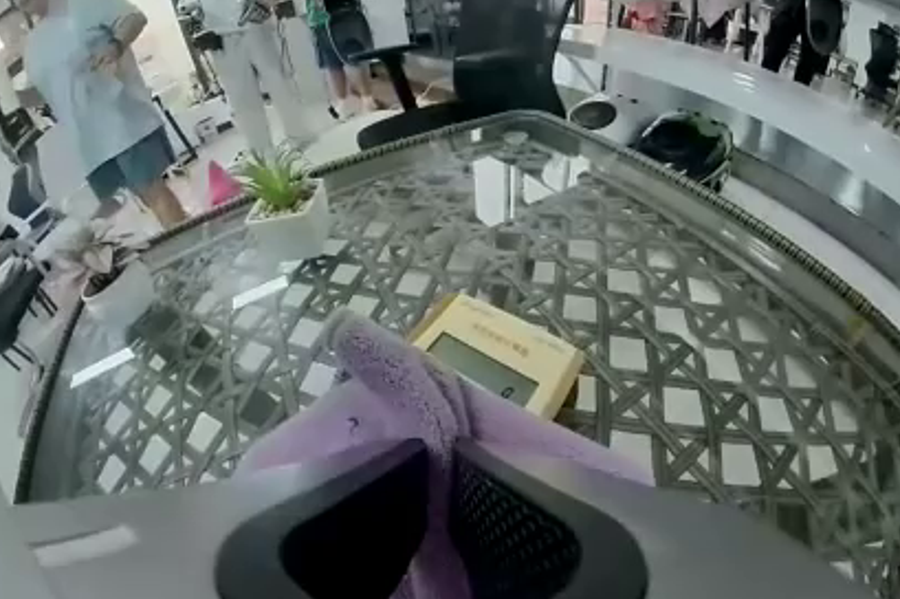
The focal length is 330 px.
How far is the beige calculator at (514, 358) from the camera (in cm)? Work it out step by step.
Real size ≈ 8.3 cm
Endpoints: (430, 313), (574, 390)
Size in the image = √((574 − 430)² + (390 − 313)²) = 163 px
Distance from the camera = focal length × real size ÷ size in the image = 330 × 8.3 ÷ 163 = 16.8 cm
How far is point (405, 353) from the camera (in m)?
0.124
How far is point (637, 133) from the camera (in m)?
1.056
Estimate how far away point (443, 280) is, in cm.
24.0
